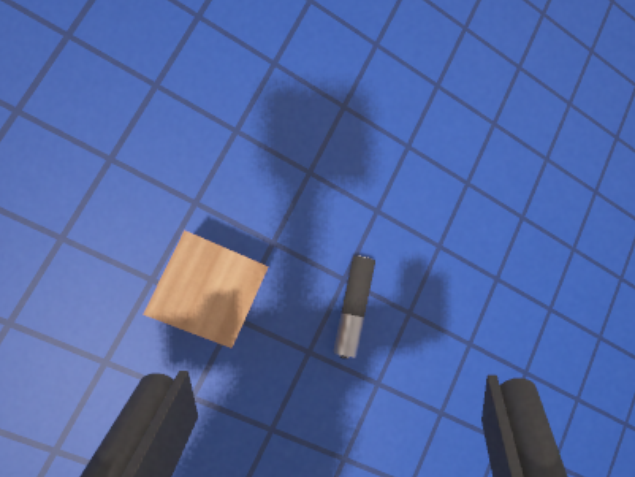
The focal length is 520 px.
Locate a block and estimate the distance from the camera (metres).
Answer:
(206, 290), 0.181 metres

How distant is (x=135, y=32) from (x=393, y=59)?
0.113 m

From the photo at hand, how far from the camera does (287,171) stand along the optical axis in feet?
0.769

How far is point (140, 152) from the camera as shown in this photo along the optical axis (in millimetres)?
222

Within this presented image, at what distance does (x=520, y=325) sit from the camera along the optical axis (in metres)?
0.253

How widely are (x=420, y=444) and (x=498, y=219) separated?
0.116 metres

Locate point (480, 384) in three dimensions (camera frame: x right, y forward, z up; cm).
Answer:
(8.0, 24.6, -7.2)

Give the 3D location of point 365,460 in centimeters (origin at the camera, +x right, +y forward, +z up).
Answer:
(2.2, 23.1, -10.0)

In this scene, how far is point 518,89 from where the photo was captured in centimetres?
26.4

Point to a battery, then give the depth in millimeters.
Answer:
(353, 306), 225 millimeters

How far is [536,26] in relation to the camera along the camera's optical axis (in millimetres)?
270

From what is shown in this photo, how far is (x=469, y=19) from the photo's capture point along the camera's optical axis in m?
0.261

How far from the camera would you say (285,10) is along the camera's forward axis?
9.47 inches

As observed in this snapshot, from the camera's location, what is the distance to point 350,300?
0.741 feet
